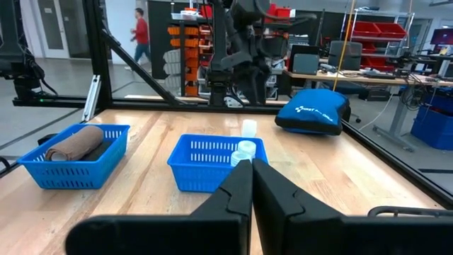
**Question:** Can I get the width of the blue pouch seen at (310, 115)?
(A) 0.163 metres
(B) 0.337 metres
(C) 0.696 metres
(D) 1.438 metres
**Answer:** (A)

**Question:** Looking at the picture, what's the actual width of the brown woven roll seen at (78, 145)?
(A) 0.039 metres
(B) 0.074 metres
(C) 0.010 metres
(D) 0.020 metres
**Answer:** (A)

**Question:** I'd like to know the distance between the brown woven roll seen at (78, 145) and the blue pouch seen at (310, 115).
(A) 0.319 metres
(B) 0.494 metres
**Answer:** (B)

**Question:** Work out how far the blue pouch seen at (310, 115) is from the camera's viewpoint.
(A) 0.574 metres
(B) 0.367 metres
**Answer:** (A)

